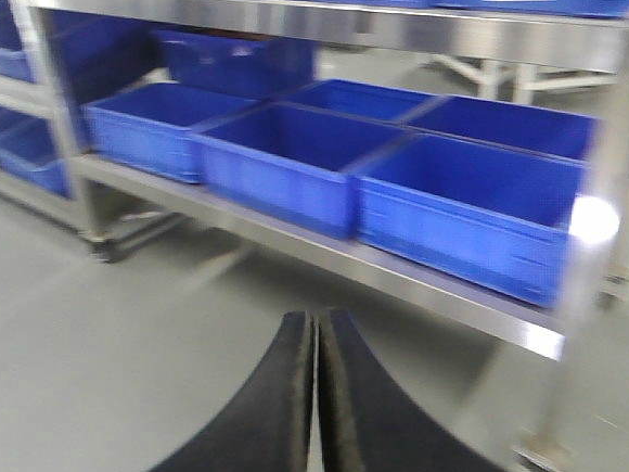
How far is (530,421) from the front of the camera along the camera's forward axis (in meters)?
1.232

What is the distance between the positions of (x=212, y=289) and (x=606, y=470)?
113.2cm

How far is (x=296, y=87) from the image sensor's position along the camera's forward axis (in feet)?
5.616

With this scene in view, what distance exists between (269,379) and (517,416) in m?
1.318

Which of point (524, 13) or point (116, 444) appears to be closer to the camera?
point (524, 13)

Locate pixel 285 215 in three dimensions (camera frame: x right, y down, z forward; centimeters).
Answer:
(-6.8, -4.8, 126.1)

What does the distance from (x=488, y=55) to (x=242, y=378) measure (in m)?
0.985

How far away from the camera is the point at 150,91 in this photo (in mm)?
1758

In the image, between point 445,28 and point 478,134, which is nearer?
point 445,28

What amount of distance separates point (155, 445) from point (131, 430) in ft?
0.253

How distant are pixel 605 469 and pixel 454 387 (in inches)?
13.55

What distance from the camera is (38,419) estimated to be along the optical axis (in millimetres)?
1283

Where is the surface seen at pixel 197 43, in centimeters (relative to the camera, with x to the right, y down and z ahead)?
(-36.9, -60.8, 167.9)

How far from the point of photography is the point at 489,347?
4.766ft

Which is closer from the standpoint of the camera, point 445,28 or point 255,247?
point 445,28

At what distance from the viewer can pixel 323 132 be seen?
1.487 metres

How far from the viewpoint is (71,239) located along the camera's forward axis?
6.487ft

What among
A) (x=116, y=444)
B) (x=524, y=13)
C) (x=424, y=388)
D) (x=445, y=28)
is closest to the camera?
(x=445, y=28)

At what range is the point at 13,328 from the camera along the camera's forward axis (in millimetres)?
1566

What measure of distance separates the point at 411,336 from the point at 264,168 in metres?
0.637

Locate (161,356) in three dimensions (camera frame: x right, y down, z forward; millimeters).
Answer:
(-410, 322, 1451)

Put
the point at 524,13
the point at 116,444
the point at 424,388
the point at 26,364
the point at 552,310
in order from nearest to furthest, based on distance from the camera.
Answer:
the point at 524,13 < the point at 552,310 < the point at 116,444 < the point at 424,388 < the point at 26,364

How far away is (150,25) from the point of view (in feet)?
5.902
